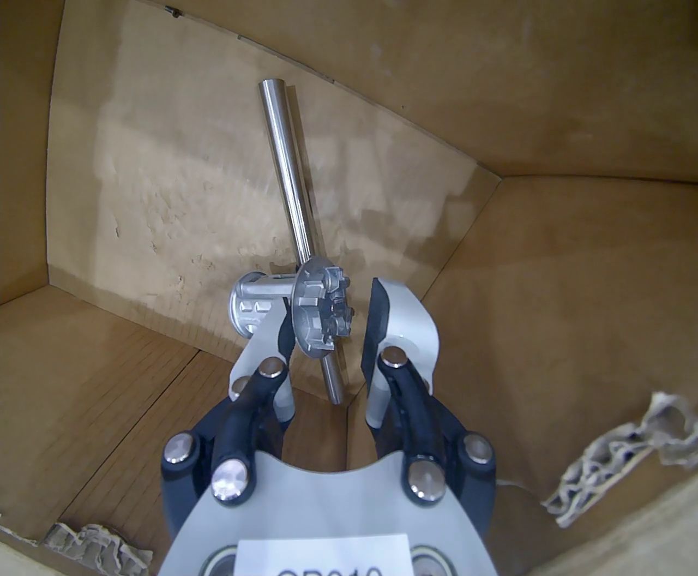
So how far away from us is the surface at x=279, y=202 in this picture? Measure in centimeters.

17.4 cm

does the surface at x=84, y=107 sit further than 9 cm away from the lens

Yes

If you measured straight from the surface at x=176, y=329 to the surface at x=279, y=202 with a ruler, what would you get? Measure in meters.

0.141 m

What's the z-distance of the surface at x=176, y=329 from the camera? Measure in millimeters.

219 mm

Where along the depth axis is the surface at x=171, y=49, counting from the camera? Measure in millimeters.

141 mm

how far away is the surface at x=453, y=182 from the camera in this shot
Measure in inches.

6.4 in

